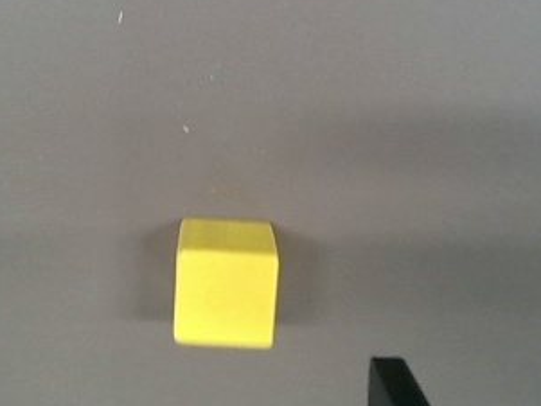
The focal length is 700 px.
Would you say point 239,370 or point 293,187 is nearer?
point 293,187

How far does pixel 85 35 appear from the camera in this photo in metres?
0.344

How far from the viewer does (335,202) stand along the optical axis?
1.250 feet

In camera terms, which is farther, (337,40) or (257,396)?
(257,396)

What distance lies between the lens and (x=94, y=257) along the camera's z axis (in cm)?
38.1

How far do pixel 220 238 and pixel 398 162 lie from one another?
0.103 m

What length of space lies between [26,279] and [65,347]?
0.046 m

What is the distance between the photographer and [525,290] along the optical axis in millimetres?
404

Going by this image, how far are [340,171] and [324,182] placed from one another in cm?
1.0

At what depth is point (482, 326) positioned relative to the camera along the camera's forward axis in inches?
16.11

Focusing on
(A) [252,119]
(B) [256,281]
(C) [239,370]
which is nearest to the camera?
(B) [256,281]

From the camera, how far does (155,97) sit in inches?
14.04

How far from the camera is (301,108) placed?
1.194 ft

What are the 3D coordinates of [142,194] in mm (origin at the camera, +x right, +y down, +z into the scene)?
(-69, -5, 372)

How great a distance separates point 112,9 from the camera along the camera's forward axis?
1.119 ft

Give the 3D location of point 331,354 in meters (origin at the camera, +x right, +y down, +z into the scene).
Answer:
(0.034, 0.084, 0.409)

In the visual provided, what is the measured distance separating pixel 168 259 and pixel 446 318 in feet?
0.522

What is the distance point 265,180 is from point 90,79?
0.349ft

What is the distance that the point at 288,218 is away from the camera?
382mm

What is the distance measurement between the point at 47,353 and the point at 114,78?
0.162 m

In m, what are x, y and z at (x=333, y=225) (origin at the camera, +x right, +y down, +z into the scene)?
(0.033, 0.011, 0.385)

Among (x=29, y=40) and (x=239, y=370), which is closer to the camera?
(x=29, y=40)

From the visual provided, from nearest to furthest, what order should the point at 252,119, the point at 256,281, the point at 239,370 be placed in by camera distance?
the point at 256,281 < the point at 252,119 < the point at 239,370
